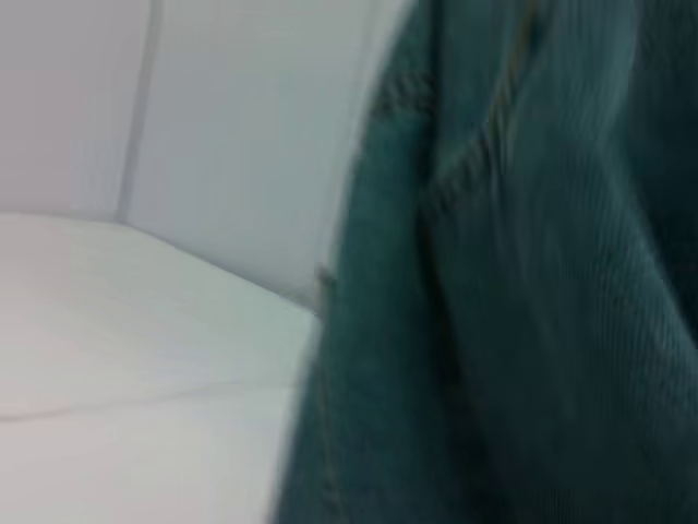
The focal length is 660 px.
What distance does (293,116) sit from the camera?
35.90 inches

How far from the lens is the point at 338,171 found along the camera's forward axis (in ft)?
2.863

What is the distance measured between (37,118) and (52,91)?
1.78 inches

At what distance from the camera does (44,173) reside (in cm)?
98.9

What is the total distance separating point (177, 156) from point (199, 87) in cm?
11.1

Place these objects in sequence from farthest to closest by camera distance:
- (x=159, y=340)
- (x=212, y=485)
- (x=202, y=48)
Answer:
(x=202, y=48) > (x=159, y=340) > (x=212, y=485)

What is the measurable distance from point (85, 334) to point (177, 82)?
58.1 cm

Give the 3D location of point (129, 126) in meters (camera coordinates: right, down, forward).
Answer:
(-0.342, -0.225, 1.076)

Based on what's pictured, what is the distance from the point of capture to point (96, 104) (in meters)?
1.021

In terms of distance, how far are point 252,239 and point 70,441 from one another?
58.7 cm

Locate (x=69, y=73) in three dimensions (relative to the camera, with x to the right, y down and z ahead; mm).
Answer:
(-396, -280, 976)

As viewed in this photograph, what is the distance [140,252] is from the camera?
929 mm

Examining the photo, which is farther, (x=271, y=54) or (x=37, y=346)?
(x=271, y=54)

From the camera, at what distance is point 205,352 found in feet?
1.958

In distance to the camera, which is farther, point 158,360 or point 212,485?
point 158,360

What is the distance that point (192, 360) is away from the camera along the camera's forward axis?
0.567 metres

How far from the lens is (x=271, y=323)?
0.742 metres
